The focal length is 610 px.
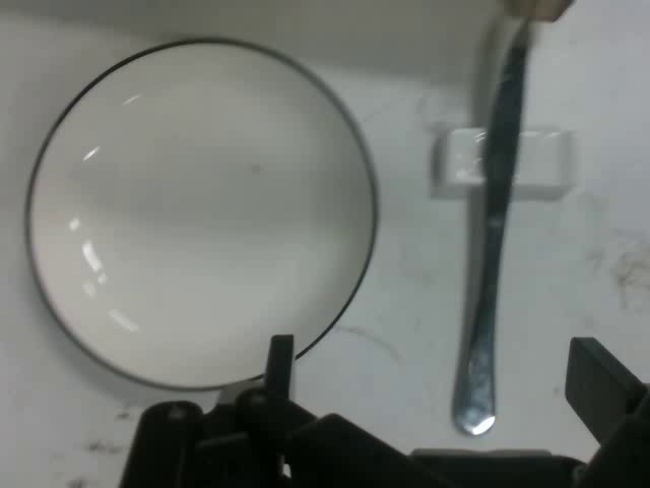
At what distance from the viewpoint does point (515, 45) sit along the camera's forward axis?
34.3cm

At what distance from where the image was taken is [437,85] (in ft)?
1.133

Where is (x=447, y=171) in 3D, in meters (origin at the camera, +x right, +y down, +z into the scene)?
(0.064, -0.038, 0.325)

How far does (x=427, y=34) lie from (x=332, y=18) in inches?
2.13

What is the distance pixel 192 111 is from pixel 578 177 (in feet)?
0.696

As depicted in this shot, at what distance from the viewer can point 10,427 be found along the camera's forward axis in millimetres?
325

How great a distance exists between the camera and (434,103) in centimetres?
34.4

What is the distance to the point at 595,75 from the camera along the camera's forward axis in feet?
1.138

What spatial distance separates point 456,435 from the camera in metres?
0.325

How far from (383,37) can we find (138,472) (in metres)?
0.299

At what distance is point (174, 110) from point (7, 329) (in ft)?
0.483

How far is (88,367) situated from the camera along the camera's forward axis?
328 millimetres

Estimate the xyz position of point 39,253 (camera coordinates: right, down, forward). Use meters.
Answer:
(-0.149, 0.005, 0.323)

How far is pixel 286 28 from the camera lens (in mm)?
349

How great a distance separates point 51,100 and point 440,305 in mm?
243

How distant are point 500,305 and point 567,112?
114 mm

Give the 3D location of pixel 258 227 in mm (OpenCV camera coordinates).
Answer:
(-37, -9, 333)

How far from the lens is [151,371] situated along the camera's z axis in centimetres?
31.2
